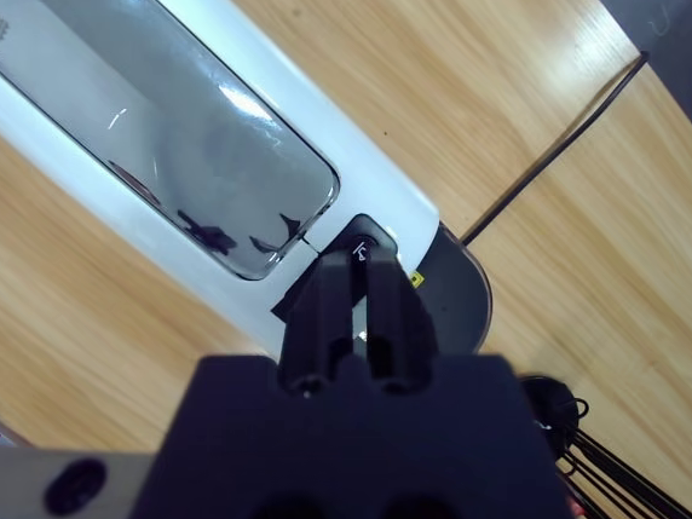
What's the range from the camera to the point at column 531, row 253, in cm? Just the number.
36.4

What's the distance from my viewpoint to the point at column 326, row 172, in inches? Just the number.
4.7

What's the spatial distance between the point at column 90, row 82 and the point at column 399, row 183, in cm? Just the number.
10.5

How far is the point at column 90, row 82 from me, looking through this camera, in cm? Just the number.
11.3

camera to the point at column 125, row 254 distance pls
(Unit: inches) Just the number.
12.7

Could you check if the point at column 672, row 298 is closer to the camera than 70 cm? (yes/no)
yes

